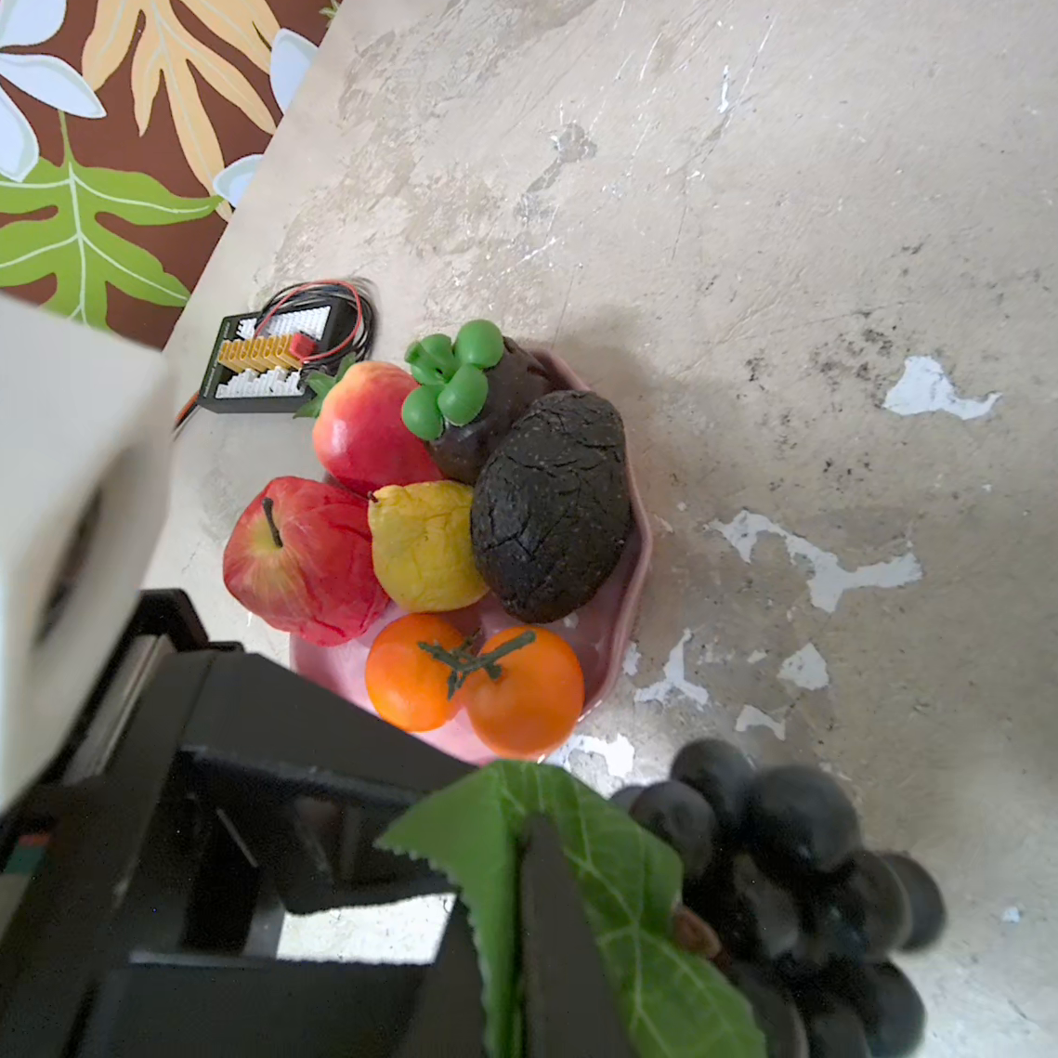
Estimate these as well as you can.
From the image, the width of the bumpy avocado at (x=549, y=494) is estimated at 6 centimetres.
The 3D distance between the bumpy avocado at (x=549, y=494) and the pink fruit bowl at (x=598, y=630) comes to 6 centimetres.
